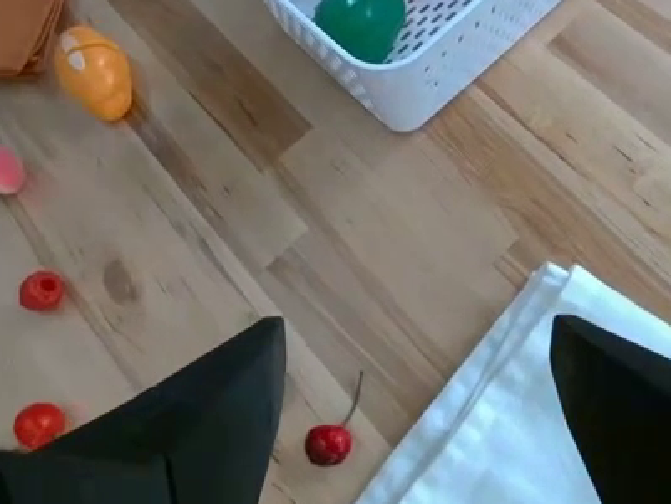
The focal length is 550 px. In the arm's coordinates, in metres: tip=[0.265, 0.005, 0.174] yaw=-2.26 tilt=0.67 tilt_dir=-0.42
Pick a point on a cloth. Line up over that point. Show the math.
Cloth: at (481, 481)
Spot straight below the gripper: (466, 380)
Offset right in the picture ≈ 0.005 m
Offset up in the picture ≈ -0.047 m
Picture right, in the arm's axes = (cos(yaw), sin(yaw)) = (cos(-2.26), sin(-2.26)) = (-0.636, -0.772)
Picture up, in the arm's axes = (-sin(yaw), cos(yaw)) = (0.772, -0.636)
Move = offset right × picture right + offset up × picture up = 0.005 × (-0.636, -0.772) + (-0.047) × (0.772, -0.636) = (-0.039, 0.026) m
Target = tip + move = (0.265, 0.005) + (-0.039, 0.026) = (0.226, 0.031) m
Distance to move = √((-0.039)² + 0.026²) = 0.047 m
Already lined up (within 0.02 m)? 0.047 ≥ 0.02, so no
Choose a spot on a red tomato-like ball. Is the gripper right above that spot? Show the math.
Red tomato-like ball: at (40, 419)
Spot straight below the gripper: (466, 380)
Offset right in the picture ≈ -0.233 m
Offset up in the picture ≈ -0.021 m
Picture right, in the arm's axes = (cos(yaw), sin(yaw)) = (cos(-2.26), sin(-2.26)) = (-0.636, -0.772)
Picture up, in the arm's axes = (-sin(yaw), cos(yaw)) = (0.772, -0.636)
Move = offset right × picture right + offset up × picture up = -0.233 × (-0.636, -0.772) + (-0.021) × (0.772, -0.636) = (0.132, 0.193) m
Target = tip + move = (0.265, 0.005) + (0.132, 0.193) = (0.397, 0.198) m
Distance to move = √(0.132² + 0.193²) = 0.234 m
Lined up (within 0.02 m)? 0.234 ≥ 0.02, so no
